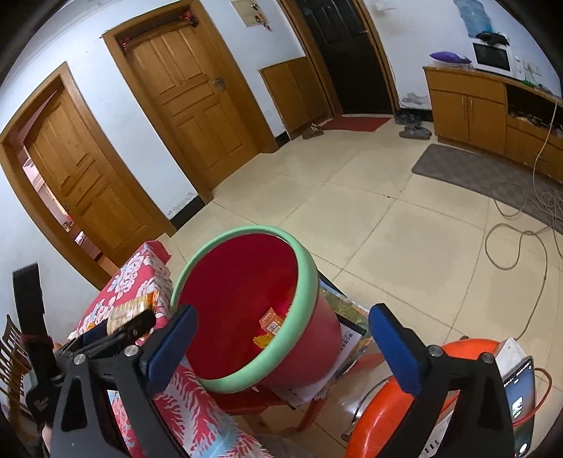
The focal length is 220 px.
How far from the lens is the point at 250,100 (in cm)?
174.4

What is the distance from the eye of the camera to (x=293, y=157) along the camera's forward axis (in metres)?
1.83

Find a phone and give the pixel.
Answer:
(520, 402)

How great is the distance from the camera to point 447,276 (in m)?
0.62

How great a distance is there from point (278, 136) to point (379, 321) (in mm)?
2349

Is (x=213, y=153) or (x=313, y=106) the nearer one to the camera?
(x=213, y=153)

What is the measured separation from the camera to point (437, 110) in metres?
0.98

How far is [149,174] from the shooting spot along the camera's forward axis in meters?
1.47

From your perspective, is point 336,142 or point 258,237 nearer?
point 258,237

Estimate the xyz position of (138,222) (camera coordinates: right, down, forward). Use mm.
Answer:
(-1387, -220, 1746)

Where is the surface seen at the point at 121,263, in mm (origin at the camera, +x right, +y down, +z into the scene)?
(-1748, 204, 1879)

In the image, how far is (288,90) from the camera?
1896mm

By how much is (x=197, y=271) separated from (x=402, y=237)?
0.81 m

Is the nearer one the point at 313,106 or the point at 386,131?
the point at 386,131

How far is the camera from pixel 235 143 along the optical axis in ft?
6.84

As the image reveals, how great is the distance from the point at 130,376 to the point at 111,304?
17.70 inches

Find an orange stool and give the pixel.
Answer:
(387, 404)

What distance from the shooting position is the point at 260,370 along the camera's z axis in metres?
0.18

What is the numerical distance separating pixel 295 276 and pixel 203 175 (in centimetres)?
191.4
